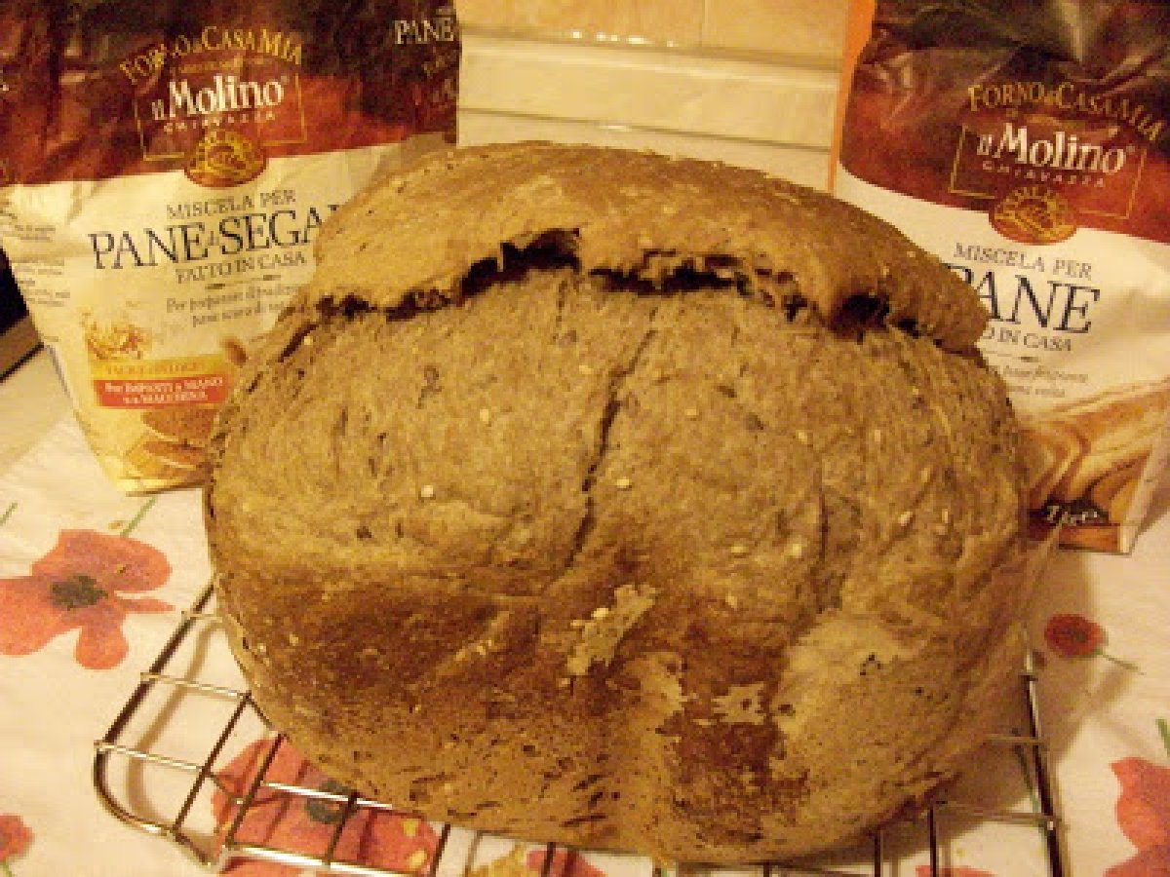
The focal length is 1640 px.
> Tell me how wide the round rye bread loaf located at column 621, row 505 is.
about 19 cm
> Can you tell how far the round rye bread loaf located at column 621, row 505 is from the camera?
about 37 cm
